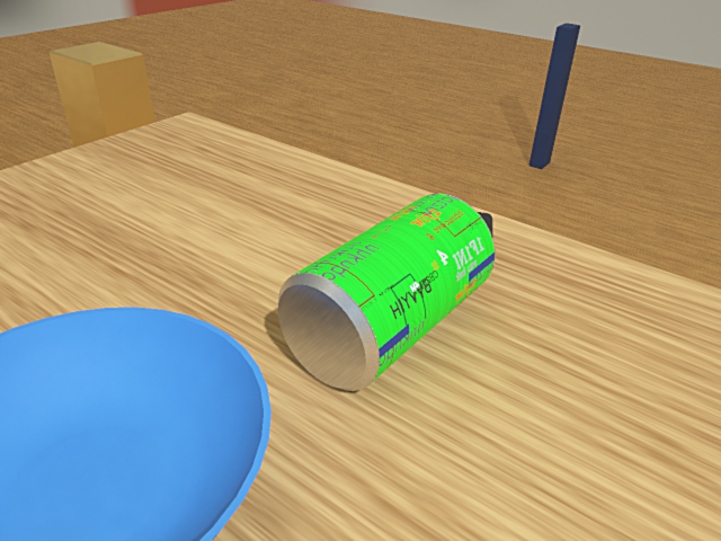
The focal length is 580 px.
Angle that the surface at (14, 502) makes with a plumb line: 90°
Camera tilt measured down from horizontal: 34°
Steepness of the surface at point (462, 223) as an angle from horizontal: 32°
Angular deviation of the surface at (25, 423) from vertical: 58°
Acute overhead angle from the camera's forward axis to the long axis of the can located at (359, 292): 38°
